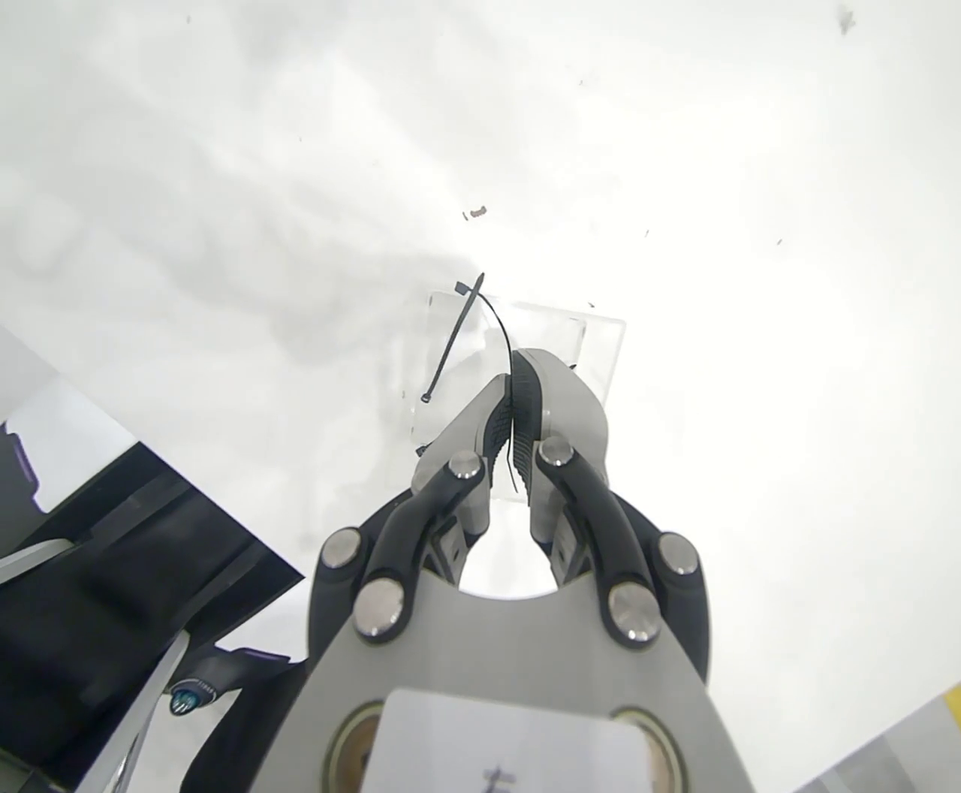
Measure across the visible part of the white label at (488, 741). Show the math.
Real size ~ 3.5 cm
Opposite edges: (375, 741), (645, 741)
Apparent size = 645 - 375 = 270 px
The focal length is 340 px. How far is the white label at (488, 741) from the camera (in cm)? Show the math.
Depth = focal length * real size / apparent size = 340 * 3.5 / 270 = 4.4 cm
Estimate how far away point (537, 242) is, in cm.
17.4
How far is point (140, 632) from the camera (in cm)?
42.0
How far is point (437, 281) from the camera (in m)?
0.173
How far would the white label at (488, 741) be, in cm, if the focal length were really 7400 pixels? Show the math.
Depth = focal length * real size / apparent size = 7400 * 3.5 / 270 = 95.9 cm
